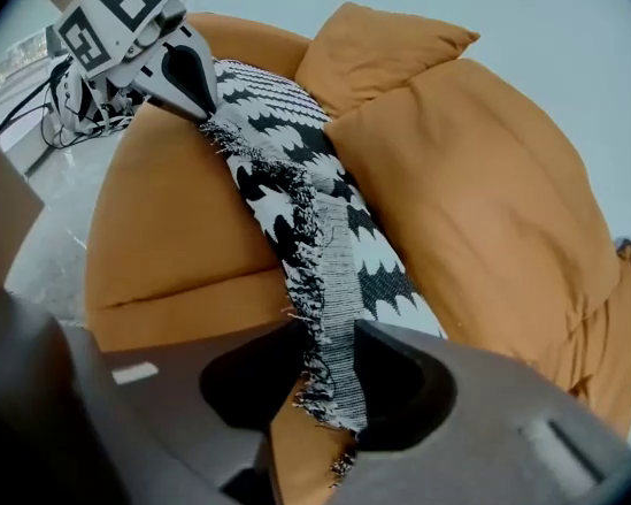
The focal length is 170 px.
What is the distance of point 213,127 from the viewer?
0.528 feet

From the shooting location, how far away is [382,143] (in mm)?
184

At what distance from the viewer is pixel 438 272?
0.473ft

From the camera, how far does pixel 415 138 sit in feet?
0.518

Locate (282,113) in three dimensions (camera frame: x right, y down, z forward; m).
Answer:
(-0.067, -0.251, 0.260)

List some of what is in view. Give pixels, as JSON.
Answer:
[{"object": "seat", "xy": [174, 234]}, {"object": "blanket", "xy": [312, 211]}]

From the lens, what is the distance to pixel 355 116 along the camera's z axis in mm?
222

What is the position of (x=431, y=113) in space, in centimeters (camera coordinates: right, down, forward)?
(14.3, -17.4, 14.9)

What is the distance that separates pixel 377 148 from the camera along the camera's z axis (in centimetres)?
18.8

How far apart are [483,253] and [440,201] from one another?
6.5cm

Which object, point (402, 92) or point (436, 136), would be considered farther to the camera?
point (402, 92)

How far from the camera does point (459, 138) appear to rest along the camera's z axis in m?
0.129

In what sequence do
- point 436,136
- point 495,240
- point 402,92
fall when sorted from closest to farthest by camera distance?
point 495,240 < point 436,136 < point 402,92

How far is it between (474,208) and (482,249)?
0.039 meters

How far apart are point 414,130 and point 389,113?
58mm

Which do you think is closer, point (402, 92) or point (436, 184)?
point (436, 184)

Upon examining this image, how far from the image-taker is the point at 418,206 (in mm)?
155

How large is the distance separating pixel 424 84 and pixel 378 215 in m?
0.229
